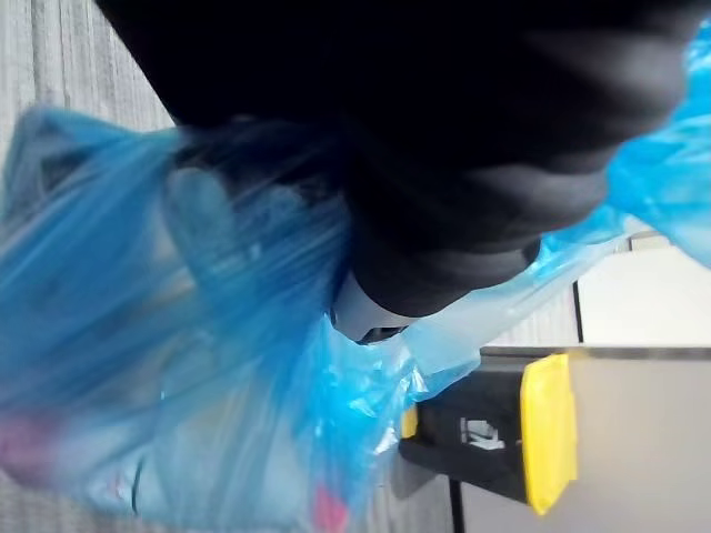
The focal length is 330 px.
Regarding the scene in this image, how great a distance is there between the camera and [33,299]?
0.116 meters

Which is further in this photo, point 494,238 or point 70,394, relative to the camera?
point 70,394

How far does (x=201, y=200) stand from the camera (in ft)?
0.351

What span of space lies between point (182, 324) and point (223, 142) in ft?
0.214

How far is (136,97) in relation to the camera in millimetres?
586

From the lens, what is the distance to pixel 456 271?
78 mm

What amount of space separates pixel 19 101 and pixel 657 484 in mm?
1607

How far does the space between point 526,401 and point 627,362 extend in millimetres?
377

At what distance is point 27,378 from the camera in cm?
11.3

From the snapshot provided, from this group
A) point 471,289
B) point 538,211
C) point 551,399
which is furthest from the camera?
point 551,399

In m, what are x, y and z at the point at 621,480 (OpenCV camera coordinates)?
(0.747, 0.590, 0.967)

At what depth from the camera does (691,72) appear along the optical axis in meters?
0.110

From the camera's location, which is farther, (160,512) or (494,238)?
(160,512)

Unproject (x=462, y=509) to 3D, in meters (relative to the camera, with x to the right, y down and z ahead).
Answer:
(0.377, 0.887, 1.284)

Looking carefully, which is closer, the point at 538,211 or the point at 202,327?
the point at 538,211

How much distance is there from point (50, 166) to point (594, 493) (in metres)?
1.391

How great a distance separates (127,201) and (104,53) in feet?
2.171

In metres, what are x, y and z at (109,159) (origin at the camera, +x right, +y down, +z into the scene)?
(-0.088, -0.040, 0.116)

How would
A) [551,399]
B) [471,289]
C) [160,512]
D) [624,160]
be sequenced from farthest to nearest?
1. [551,399]
2. [160,512]
3. [624,160]
4. [471,289]

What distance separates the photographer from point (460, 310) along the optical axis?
15.4 centimetres

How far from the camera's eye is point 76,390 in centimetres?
11.9

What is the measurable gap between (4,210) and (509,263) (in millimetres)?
182

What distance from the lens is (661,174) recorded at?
0.146 m
